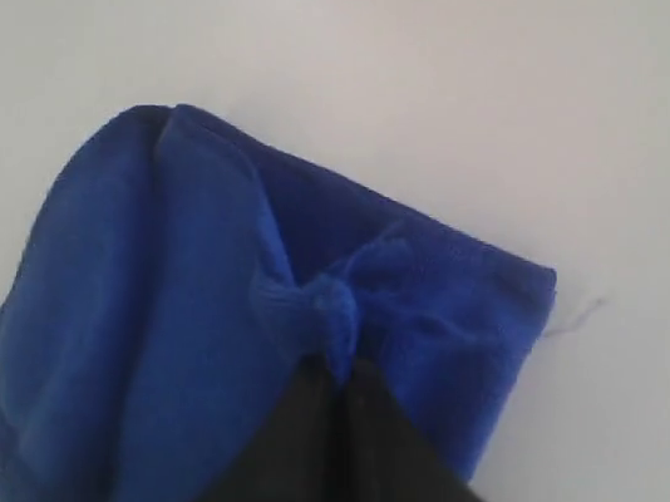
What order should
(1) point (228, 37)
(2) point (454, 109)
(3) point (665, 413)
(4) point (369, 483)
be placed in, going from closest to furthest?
(4) point (369, 483), (3) point (665, 413), (2) point (454, 109), (1) point (228, 37)

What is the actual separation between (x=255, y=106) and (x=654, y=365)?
16.4 centimetres

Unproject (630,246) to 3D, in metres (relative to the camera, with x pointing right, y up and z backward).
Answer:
(0.086, 0.001, -0.181)

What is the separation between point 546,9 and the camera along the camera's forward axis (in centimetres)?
20.5

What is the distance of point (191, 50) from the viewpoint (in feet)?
0.852

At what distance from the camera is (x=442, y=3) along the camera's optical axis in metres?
0.221

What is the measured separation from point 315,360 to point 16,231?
218 mm

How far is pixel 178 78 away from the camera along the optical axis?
26.0cm

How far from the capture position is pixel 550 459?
0.178 m

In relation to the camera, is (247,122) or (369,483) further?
(247,122)

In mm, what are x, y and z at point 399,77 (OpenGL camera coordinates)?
(23, 62, -221)

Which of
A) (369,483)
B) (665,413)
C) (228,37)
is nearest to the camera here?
(369,483)

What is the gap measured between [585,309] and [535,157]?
0.050 metres

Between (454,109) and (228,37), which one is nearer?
(454,109)

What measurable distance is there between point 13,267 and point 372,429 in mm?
238

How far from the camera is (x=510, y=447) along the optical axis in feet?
0.597

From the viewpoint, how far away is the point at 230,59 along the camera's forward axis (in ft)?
0.824

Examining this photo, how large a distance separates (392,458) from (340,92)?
17.1 centimetres

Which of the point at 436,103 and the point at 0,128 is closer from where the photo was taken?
the point at 436,103

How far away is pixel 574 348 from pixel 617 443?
27 millimetres

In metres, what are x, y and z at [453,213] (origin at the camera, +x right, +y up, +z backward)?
(0.039, 0.012, -0.203)

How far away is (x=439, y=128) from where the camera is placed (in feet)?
0.693

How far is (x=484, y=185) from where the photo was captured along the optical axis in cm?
20.1
